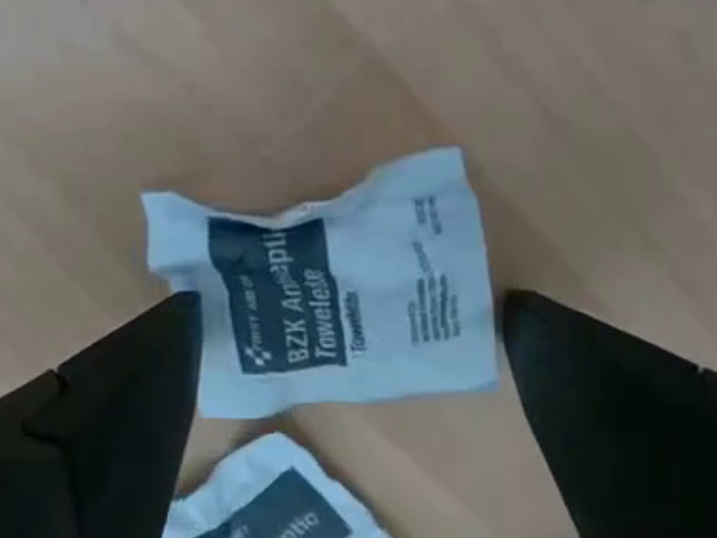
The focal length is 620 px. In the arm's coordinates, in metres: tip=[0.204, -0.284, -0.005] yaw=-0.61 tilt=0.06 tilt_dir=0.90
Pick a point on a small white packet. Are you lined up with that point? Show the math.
Small white packet: pixel (341, 284)
Going straight down, the gripper lands at: (351, 310)
Error right in the picture ≈ -0.002 m
Error up in the picture ≈ 0.008 m
Picture right, in the arm's axes = (cos(yaw), sin(yaw)) = (cos(-0.61), sin(-0.61)) = (0.820, -0.573)
Picture up, in the arm's axes = (-sin(yaw), cos(yaw)) = (0.573, 0.820)
Move = error right * picture right + error up * picture up = -0.002 * (0.820, -0.573) + 0.008 * (0.573, 0.820) = (0.003, 0.008) m
Goal = tip + move = (0.204, -0.284) + (0.003, 0.008) = (0.207, -0.276) m
Distance to move = sqrt(0.003^2 + 0.008^2) = 0.009 m
Lined up (within 0.02 m)? 0.009 < 0.02, so yes
